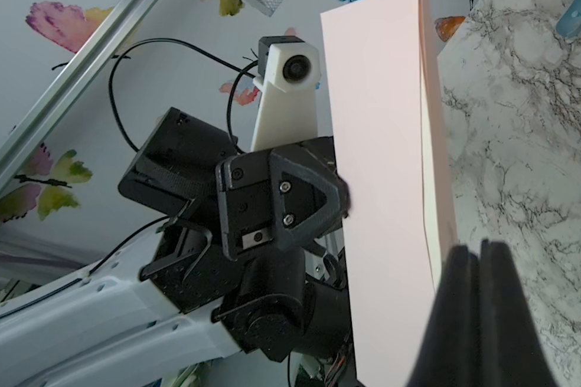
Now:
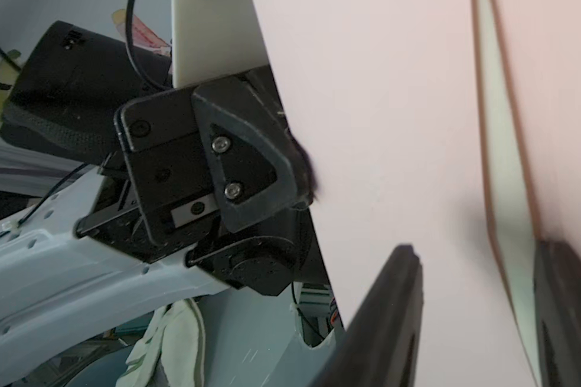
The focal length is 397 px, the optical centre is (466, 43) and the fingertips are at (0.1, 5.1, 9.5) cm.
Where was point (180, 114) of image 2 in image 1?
[260, 166]
